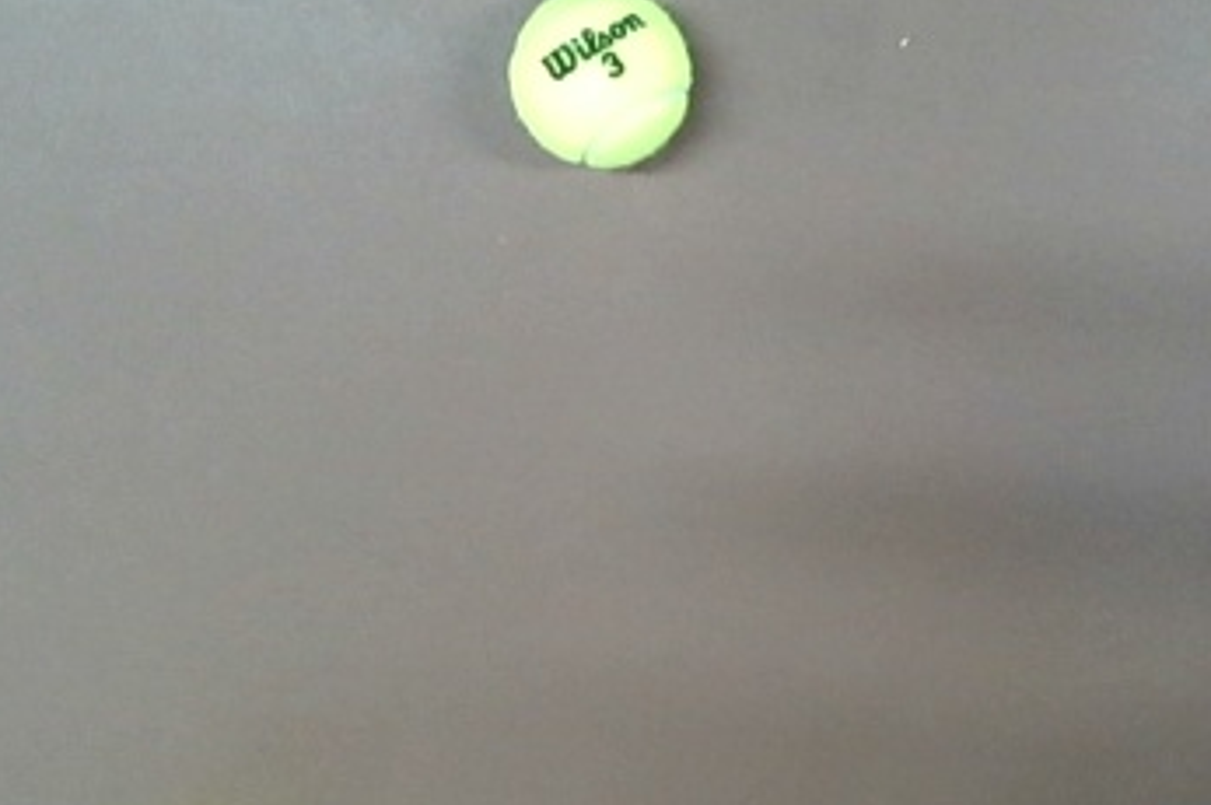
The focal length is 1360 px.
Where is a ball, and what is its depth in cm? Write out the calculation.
Pixel: (596, 68)
Edge pixels: (515, 46), (687, 104)
Span in the image = sqrt((687 - 515)^2 + (104 - 46)^2) = 182 px
Actual span: about 6.7 cm
Depth = focal length * actual span / span in the image = 1360 * 6.7 / 182 = 50.1 cm
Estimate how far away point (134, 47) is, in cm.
54.4
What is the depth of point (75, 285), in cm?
56.6
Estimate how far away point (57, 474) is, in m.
0.584
